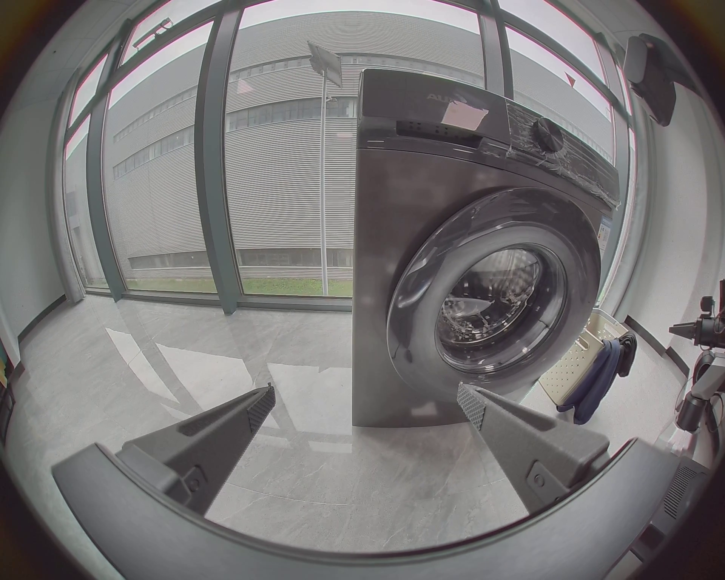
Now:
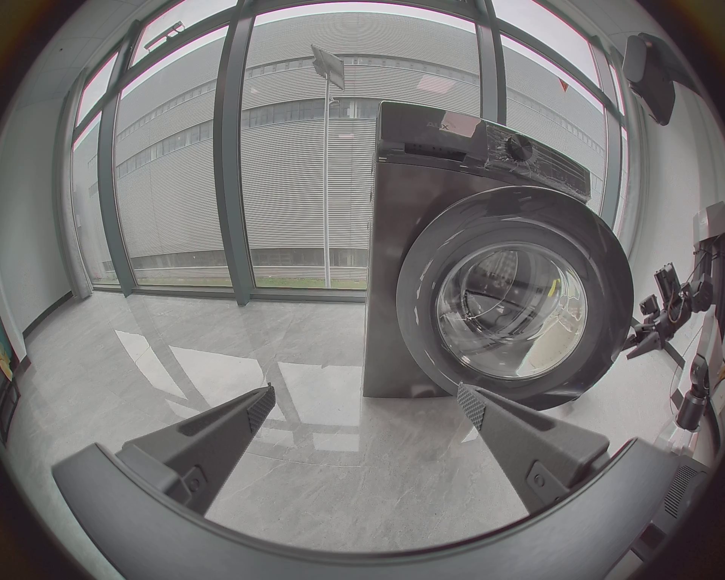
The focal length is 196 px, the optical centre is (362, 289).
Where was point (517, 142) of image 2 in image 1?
[545, 128]
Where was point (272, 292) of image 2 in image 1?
[260, 300]
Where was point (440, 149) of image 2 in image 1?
[447, 130]
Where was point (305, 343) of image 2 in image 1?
[292, 359]
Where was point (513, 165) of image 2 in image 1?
[541, 157]
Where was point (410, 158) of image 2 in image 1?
[405, 142]
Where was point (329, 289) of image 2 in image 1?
[320, 296]
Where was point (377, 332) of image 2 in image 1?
[364, 364]
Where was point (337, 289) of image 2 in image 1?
[329, 297]
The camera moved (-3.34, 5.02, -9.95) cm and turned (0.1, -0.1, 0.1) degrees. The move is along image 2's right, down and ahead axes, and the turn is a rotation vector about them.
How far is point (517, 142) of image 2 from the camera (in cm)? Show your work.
Same point in image 1: (545, 128)
Lens distortion: too large to triangulate
Depth ≈ 27.4 cm
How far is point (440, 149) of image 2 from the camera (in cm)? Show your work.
Same point in image 1: (447, 130)
Lens distortion: too large to triangulate
Depth ≈ 30.1 cm
